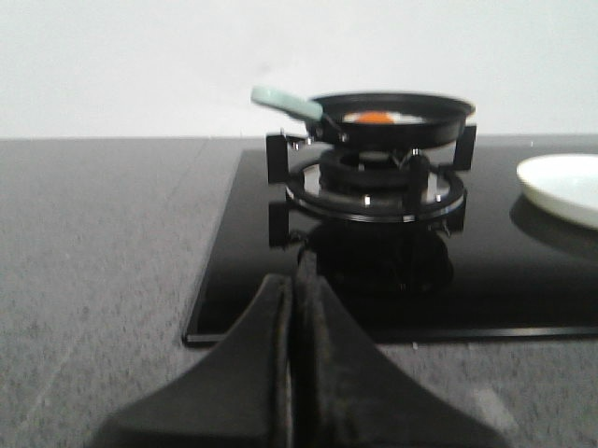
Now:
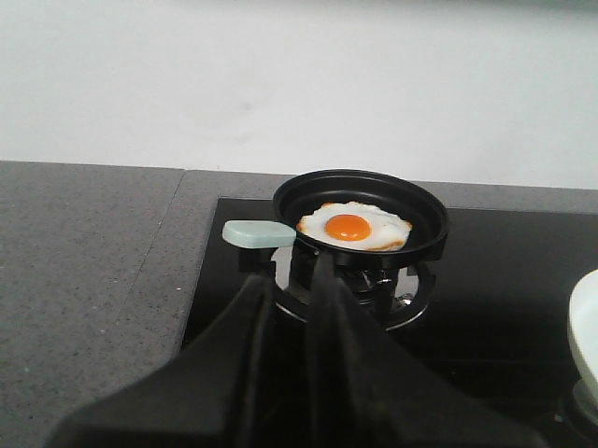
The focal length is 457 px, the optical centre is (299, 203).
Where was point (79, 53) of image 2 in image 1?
[106, 26]
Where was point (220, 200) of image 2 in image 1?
[244, 151]
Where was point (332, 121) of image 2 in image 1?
[348, 77]
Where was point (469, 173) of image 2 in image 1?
[491, 122]
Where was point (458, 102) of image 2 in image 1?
[471, 47]
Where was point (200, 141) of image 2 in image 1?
[222, 107]
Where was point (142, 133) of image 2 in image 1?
[167, 102]
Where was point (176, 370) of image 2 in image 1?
on the gripper
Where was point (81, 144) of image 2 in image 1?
[110, 117]
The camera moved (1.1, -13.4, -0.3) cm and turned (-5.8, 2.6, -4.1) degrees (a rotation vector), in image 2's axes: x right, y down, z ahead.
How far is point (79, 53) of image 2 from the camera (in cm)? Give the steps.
Match in image 1: (106, 26)
Lens distortion: small
With the camera's turn undone = (106, 26) rotated by (5.8, -2.6, 4.1) degrees = (87, -49)
Disparity in y = -49 - 53 = -102 px
Pixels from centre = -49 - 203 = -252 px
Depth = (focal length * move down - pixels from centre * move ahead) / disparity = (457 * (-13.4) - (-252) * (-0.3)) / (-102) = (-6123.8 - 75.6) / (-102) = -6199.4 / (-102) = 60.8 cm
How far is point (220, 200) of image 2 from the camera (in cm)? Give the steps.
Match in image 1: (244, 151)
Lens distortion: small
With the camera's turn undone = (244, 151) rotated by (5.8, -2.6, 4.1) degrees = (227, 98)
Disparity in y = 98 - 200 = -102 px
Pixels from centre = 98 - 203 = -105 px
Depth = (focal length * move down - pixels from centre * move ahead) / disparity = (457 * (-13.4) - (-105) * (-0.3)) / (-102) = (-6123.8 - 31.5) / (-102) = -6155.3 / (-102) = 60.3 cm
